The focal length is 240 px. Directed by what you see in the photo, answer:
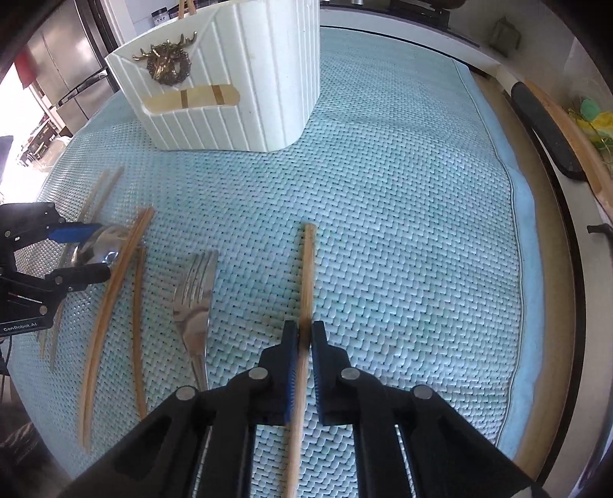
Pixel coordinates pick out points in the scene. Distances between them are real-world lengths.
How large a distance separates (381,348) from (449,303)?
5.4cm

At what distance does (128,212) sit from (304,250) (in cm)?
16.3

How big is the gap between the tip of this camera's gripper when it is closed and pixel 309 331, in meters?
0.006

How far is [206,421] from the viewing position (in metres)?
0.064

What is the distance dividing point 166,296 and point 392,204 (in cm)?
16.7

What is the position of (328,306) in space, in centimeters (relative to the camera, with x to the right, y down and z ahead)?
(1.5, 2.3, 13.1)

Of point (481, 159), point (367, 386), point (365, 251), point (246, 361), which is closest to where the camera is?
point (367, 386)

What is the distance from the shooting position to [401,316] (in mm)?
128

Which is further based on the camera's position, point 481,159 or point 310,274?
point 481,159

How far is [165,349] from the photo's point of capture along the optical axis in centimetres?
12.5

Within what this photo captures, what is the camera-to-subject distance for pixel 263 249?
0.475ft

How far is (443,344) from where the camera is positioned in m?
0.119

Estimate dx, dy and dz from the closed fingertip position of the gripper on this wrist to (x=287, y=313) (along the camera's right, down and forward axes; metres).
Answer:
(-0.010, -0.009, 0.003)

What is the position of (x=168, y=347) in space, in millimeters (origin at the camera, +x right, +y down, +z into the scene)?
(-85, 52, 126)

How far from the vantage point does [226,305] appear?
0.135 meters

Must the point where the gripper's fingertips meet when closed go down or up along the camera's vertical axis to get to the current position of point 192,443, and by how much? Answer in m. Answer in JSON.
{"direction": "down", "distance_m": 0.018}

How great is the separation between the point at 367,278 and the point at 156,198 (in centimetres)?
17.6

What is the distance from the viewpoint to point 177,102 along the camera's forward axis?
129 millimetres

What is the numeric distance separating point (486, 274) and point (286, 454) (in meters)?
0.177

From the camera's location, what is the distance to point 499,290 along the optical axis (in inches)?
5.02

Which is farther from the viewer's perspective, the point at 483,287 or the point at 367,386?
the point at 483,287

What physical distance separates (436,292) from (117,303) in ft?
0.740

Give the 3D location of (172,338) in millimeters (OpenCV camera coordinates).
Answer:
(-82, 46, 127)

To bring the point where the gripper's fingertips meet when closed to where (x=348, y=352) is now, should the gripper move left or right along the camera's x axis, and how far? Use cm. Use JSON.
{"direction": "right", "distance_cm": 2.4}

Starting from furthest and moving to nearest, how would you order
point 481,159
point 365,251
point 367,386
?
point 481,159 → point 365,251 → point 367,386

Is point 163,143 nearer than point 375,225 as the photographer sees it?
No

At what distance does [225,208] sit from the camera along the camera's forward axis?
0.157 meters
